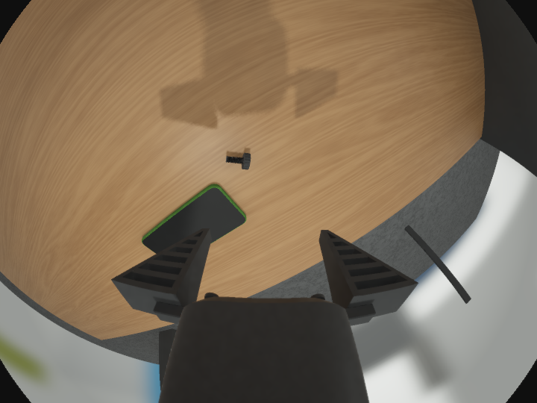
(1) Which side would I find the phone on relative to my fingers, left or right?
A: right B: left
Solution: B
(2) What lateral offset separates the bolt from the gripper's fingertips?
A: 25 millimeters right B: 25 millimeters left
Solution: B
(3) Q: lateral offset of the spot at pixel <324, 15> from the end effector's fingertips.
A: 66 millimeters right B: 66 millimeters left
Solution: A
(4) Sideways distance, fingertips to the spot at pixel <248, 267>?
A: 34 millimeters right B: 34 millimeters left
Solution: B
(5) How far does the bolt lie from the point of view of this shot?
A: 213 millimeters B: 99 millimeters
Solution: A
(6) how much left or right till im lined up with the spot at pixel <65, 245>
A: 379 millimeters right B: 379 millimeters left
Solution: B
